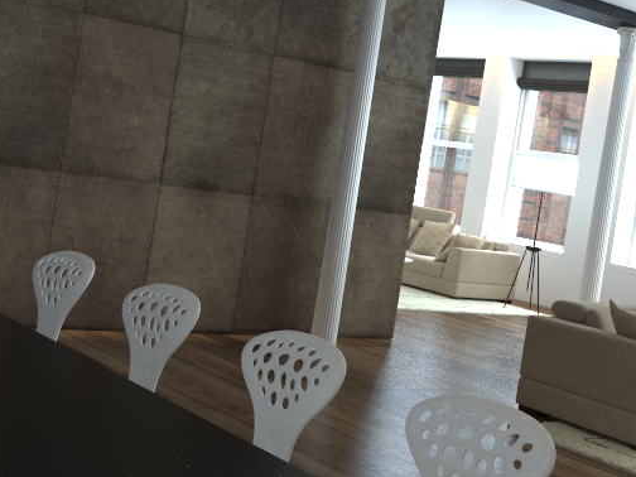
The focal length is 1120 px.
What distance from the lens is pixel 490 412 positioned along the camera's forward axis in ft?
8.15

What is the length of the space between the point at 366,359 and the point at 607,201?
323 centimetres

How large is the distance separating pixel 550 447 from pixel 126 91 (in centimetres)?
535

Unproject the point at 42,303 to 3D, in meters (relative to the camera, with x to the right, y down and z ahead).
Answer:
(-1.02, 0.24, 4.18)

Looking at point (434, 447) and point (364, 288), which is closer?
point (434, 447)

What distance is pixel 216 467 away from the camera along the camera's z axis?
6.70 feet

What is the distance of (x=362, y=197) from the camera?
854 cm

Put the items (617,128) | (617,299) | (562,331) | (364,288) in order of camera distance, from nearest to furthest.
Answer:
(562,331), (364,288), (617,128), (617,299)

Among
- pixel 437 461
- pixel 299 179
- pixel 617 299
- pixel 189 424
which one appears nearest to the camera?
pixel 189 424

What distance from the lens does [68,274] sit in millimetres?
4068

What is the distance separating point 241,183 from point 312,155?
64 centimetres

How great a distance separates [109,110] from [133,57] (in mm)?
380

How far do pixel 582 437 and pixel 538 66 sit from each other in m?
8.63

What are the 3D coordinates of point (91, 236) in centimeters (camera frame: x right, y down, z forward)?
(-145, -1, 722)

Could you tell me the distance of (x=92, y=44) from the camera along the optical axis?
7017 mm

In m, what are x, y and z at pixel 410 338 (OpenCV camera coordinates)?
(0.75, 0.81, 9.12)

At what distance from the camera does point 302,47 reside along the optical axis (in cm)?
799

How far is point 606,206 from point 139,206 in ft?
14.7

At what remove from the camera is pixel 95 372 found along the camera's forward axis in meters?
2.67

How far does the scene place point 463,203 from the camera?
1455cm

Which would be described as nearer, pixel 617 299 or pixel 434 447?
pixel 434 447

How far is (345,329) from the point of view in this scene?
340 inches

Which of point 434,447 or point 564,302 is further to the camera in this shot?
point 564,302
